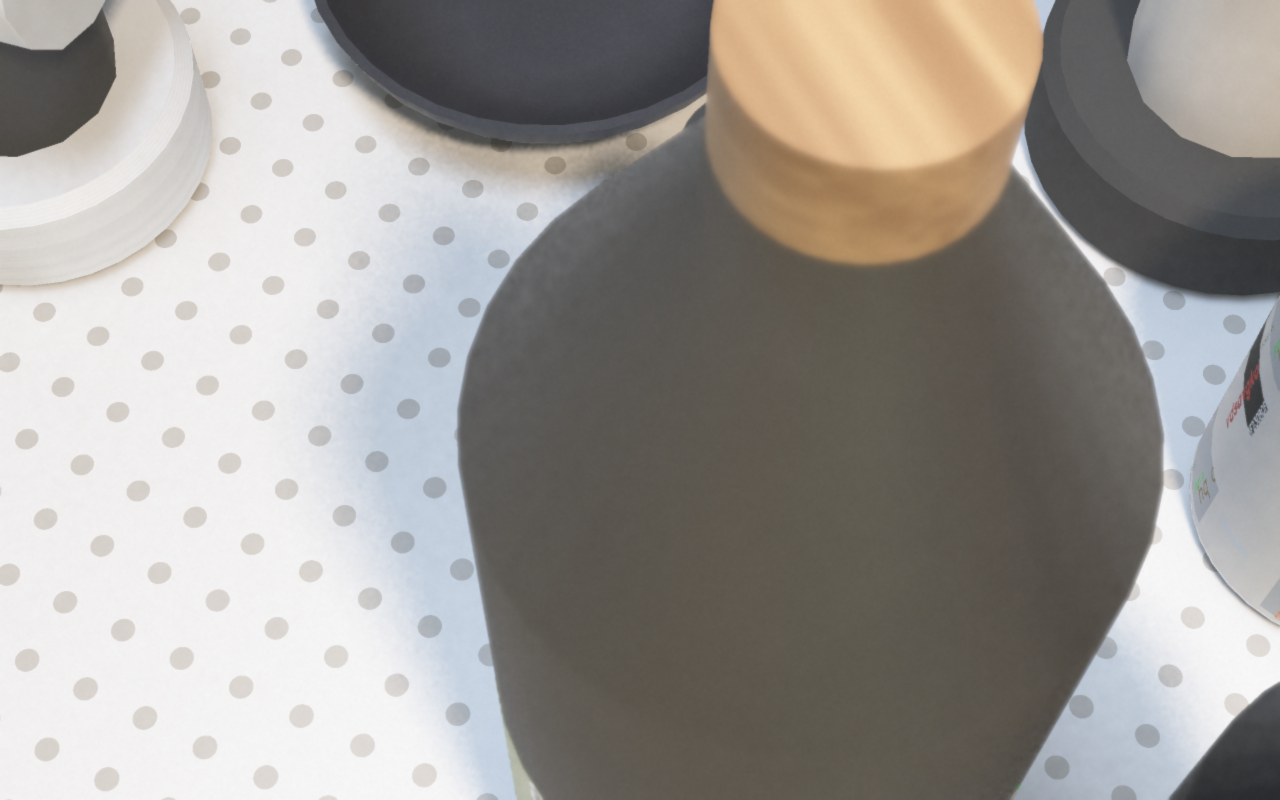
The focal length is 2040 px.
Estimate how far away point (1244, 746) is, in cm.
27.6
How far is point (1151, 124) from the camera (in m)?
0.515
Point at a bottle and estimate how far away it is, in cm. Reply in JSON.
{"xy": [809, 434], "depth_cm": 20.8}
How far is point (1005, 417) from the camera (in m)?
0.214
